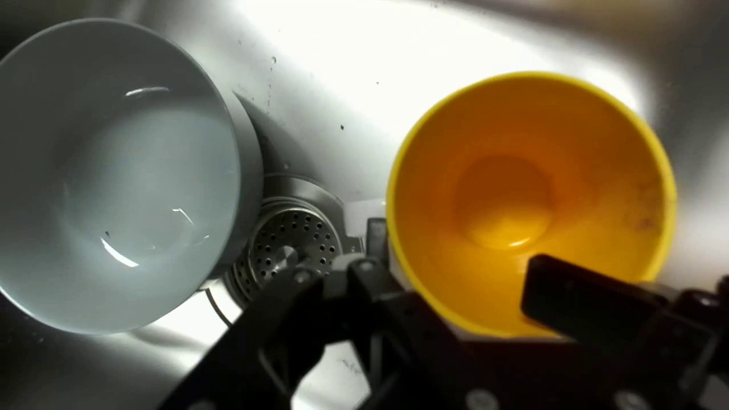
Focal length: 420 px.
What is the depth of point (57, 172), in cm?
29.4
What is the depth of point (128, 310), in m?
0.266
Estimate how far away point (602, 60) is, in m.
0.240
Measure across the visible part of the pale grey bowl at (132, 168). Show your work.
Physical span ≈ 17.6 cm
Edges: (131, 25), (131, 328)
Span in the image = 328 - 25 = 303 px
